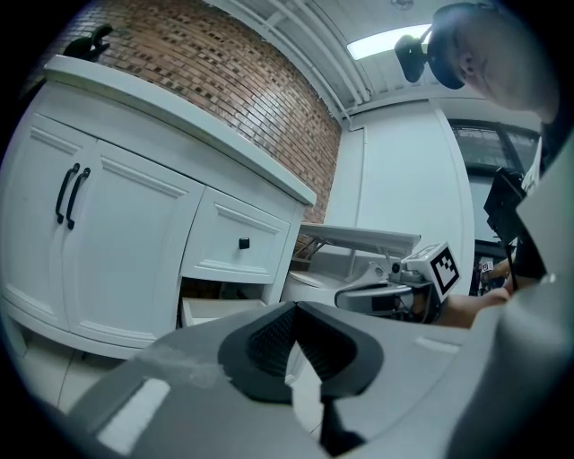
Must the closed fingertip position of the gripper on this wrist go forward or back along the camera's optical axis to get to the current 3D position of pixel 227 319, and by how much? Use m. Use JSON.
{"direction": "back", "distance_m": 0.037}

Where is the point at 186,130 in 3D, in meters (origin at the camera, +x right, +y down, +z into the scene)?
(-0.235, -0.229, 0.223)

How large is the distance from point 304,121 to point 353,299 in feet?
4.748

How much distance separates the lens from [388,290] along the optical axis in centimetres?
14.3

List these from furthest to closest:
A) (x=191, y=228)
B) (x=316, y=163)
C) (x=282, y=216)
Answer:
(x=316, y=163) > (x=282, y=216) > (x=191, y=228)

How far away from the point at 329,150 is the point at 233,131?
4.560ft

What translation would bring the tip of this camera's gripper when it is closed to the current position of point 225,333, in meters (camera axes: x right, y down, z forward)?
(-0.041, 0.001, -0.052)

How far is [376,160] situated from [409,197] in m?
0.520

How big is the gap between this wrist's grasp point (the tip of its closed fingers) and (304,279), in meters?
0.675

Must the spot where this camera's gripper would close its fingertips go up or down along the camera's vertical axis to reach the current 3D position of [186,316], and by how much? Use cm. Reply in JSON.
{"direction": "down", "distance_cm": 13.1}

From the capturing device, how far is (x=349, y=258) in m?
1.090

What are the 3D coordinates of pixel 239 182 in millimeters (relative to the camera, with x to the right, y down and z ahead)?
(-134, -129, 339)

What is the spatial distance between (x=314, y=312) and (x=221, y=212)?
1.027 ft

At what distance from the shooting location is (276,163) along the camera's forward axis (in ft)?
1.217

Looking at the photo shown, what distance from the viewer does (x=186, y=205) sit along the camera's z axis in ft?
0.855

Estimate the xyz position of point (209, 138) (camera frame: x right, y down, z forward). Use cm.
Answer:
(-18.3, -21.2, 25.0)

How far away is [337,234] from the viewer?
0.716 m

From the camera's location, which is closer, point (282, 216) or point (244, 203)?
point (244, 203)

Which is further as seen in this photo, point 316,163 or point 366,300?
point 316,163

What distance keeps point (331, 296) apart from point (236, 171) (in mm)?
694

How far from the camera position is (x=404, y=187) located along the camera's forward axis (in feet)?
3.024

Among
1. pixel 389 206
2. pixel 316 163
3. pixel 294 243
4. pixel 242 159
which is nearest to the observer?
pixel 242 159

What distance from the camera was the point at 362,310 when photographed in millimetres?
149

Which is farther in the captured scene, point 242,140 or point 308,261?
point 308,261

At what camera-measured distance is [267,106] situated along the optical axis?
813 mm

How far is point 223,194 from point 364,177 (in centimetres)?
133.1

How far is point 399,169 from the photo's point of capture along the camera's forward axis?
0.972 m
